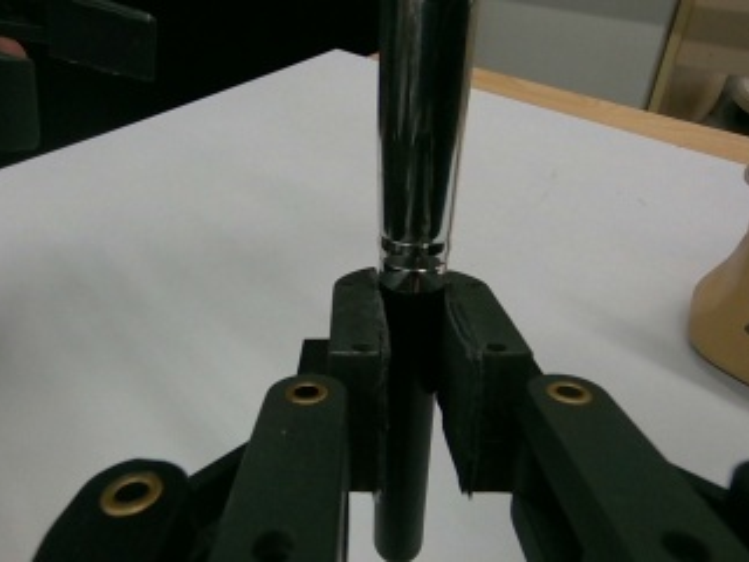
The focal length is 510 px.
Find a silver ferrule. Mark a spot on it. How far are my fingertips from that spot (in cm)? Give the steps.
Where the fingertips would meet: at (401, 310), depth ≈ 11.2 cm
Silver ferrule: at (408, 249), depth ≈ 7.7 cm
Ahead = object depth - fingertip depth = 7.7 - 11.2 = -3.5 cm
Right of the fingertips ≈ -0.2 cm
Down from the fingertips ≈ -1.1 cm
Distance = sqrt(ahead^2 + right^2 + down^2) = sqrt((-3.5)^2 + (-0.2)^2 + (-1.1)^2) = 3.7 cm
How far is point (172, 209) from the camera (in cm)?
36.9
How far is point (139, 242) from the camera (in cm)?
34.2
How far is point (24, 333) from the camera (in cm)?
28.1
